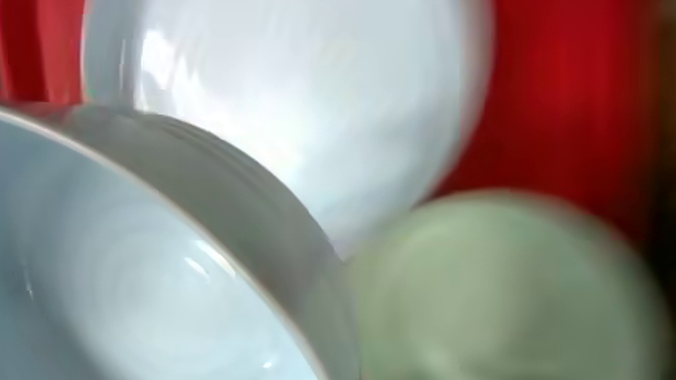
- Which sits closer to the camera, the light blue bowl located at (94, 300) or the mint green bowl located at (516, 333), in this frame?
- The light blue bowl
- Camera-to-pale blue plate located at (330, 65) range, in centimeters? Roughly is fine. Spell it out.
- Twenty-four centimetres
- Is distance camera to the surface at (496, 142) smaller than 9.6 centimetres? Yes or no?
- No
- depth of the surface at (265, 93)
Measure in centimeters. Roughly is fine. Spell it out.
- Twenty-five centimetres
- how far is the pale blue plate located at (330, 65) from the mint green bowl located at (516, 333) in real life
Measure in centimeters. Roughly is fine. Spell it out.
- Fifteen centimetres
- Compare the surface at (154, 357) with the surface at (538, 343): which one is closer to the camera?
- The surface at (154, 357)
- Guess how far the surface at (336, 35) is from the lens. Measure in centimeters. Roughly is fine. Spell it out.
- Twenty-four centimetres
